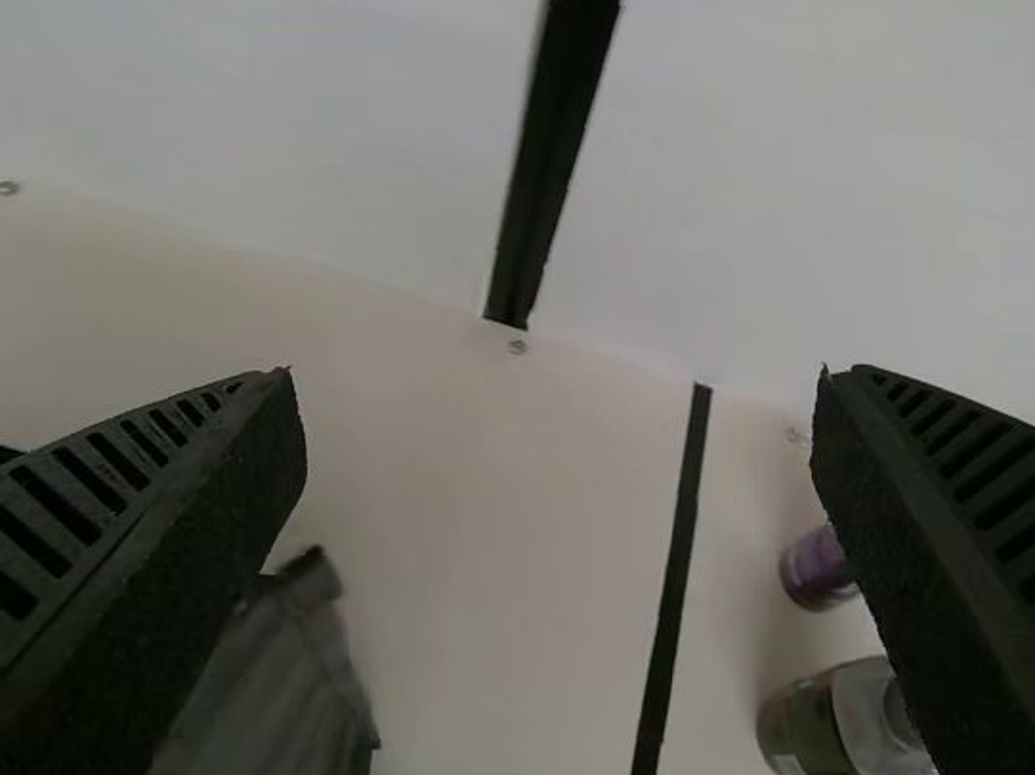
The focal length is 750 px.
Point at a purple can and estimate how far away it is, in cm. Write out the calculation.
Position in the image: (818, 571)
Edge pixels: (800, 539), (829, 608)
Size in pixels = √((829 - 800)² + (608 - 539)²) = 75 px
True size ≈ 5.6 cm
Distance from the camera = focal length × true size / size in pixels = 750 × 5.6 / 75 = 56.0 cm
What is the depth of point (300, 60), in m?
0.47
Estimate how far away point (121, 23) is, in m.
0.47
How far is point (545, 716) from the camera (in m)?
0.50
